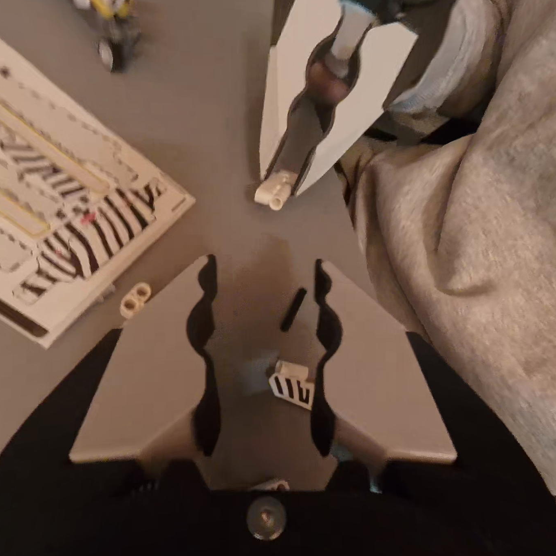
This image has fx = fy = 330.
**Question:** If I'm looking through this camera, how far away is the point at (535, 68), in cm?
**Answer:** 25.7 cm or so.

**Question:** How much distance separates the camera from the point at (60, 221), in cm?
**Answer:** The depth is 14.4 cm.

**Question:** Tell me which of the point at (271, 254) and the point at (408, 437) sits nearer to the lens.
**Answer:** Should be the point at (408, 437).

